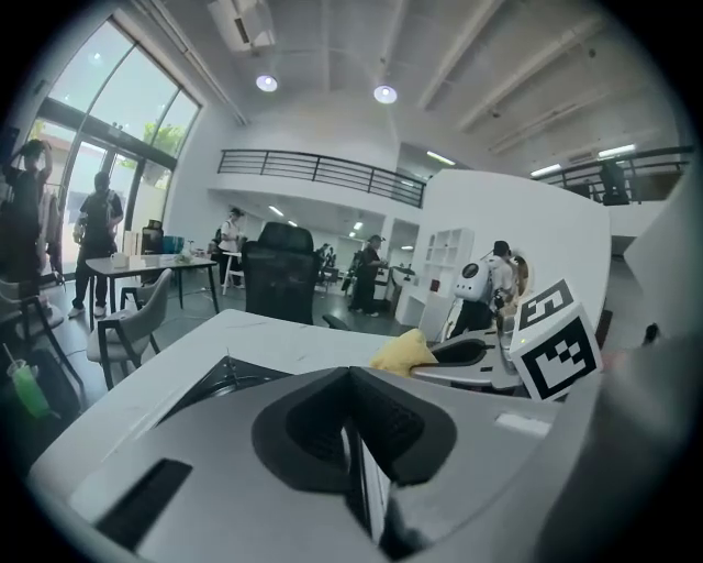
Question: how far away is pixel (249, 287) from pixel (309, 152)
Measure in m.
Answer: 4.55

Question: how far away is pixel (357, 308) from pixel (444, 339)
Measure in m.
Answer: 1.78

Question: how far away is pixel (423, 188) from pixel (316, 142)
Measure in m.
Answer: 3.21

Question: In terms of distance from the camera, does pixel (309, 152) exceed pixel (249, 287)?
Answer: yes

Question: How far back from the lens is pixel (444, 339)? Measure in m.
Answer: 1.99

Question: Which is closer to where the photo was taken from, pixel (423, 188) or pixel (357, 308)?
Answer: pixel (357, 308)

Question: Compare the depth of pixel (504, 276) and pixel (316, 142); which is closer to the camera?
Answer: pixel (504, 276)

